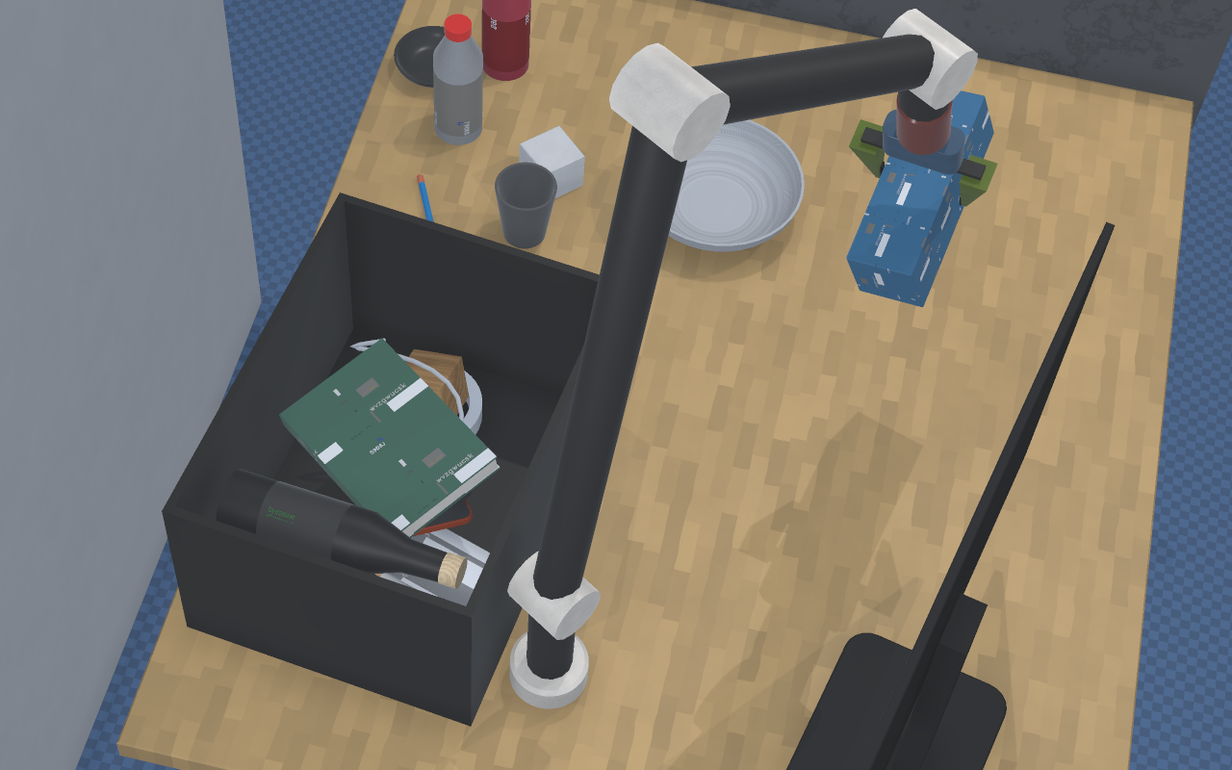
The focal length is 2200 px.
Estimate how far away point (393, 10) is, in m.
3.829
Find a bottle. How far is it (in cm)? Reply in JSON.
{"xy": [331, 529], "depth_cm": 200.5}
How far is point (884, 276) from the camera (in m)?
2.034
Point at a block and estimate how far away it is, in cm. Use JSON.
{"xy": [555, 158], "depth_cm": 246.6}
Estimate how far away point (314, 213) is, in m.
3.566
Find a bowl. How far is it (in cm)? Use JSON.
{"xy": [737, 190], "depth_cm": 251.9}
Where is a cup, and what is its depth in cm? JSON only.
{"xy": [525, 202], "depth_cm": 246.6}
